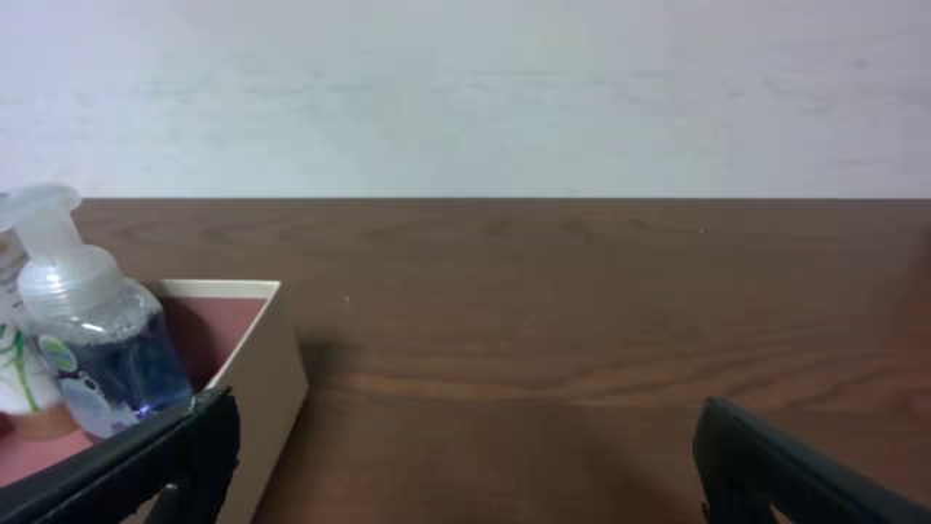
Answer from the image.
the bottle at (98, 329) along-axis offset from the jaw tips = 12.7 cm
the bottle at (98, 329) L/R of the jaws = left
